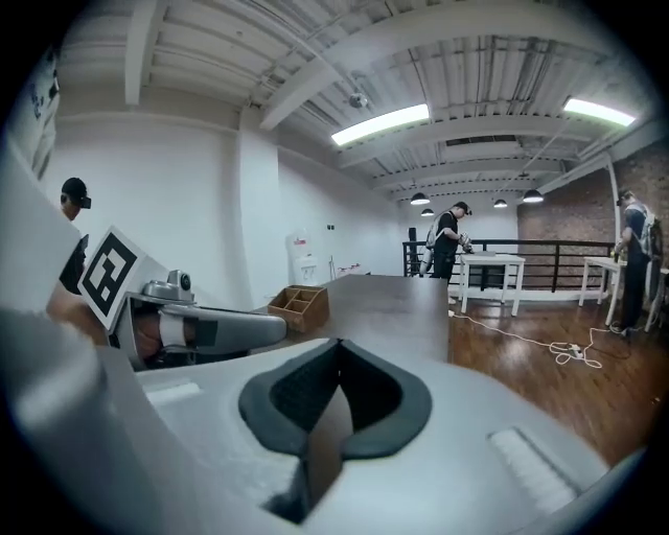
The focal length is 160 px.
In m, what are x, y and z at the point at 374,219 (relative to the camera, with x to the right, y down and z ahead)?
(1.139, -1.339, 4.551)

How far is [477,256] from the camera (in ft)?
5.667

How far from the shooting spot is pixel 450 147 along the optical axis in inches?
83.35

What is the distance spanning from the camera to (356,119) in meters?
1.944

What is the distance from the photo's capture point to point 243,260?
1.649 meters

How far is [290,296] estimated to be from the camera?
669mm

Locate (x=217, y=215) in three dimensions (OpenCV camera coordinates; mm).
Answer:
(-1351, -557, 1505)

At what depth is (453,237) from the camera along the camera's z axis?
1765 mm

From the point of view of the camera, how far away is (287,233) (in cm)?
230.9

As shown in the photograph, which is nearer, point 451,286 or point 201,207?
point 201,207

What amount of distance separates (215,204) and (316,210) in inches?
64.86

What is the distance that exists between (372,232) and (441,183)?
3.155 m

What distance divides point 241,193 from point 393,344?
1925mm

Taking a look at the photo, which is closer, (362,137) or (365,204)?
(362,137)

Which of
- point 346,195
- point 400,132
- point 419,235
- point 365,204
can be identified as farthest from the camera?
point 419,235

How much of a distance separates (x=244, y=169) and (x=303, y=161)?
1.264 m

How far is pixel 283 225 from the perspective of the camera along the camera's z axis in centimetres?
224.6

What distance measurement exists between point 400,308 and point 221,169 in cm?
225.9

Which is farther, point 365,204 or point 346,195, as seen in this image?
point 365,204

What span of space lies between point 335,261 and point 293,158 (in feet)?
6.725

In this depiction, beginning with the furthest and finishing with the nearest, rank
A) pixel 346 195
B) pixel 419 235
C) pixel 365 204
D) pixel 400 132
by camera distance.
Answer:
pixel 419 235 → pixel 365 204 → pixel 346 195 → pixel 400 132

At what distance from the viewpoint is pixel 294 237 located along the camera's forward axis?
2234 millimetres

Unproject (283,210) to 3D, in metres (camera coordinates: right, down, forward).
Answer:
(-0.792, -0.811, 2.226)
